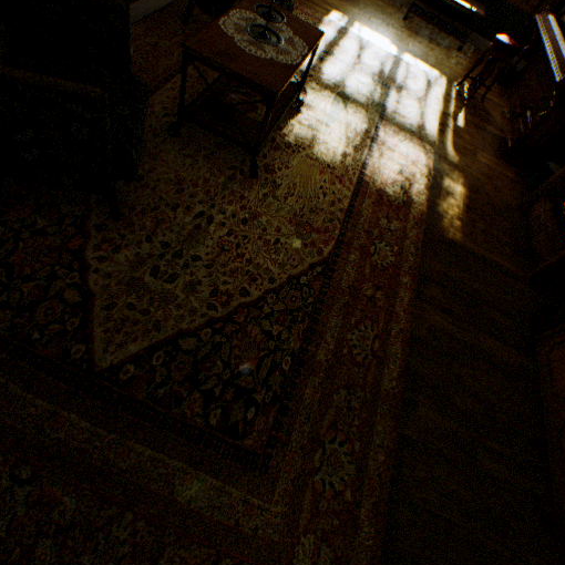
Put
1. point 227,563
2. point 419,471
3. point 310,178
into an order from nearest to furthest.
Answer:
point 227,563
point 419,471
point 310,178

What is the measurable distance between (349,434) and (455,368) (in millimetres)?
1082

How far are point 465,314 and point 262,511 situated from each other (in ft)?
7.29

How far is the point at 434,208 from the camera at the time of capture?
3.63 metres

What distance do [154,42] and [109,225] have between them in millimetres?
2369

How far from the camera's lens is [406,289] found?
283cm

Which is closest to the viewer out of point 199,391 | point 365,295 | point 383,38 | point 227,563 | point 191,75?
point 227,563

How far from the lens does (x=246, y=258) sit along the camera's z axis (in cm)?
248

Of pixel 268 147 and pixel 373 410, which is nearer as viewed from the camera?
pixel 373 410

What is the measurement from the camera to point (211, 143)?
301 cm

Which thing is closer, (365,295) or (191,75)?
(365,295)

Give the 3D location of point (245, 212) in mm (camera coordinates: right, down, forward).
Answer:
(-283, -531, 2716)

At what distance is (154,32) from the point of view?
12.0ft

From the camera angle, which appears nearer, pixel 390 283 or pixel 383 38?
pixel 390 283

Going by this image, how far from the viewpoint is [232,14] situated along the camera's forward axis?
2785 millimetres

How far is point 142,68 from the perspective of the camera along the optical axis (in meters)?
3.26

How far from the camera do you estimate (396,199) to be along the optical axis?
11.3 ft

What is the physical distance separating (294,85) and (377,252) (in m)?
1.85

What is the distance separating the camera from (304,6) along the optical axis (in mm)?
5292

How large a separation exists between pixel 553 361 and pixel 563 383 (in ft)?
0.69

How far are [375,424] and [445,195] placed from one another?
2730 millimetres

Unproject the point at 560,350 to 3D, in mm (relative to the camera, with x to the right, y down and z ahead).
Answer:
(2082, 515, 2687)

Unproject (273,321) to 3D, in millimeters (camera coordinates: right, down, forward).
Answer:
(-61, 257, 2280)
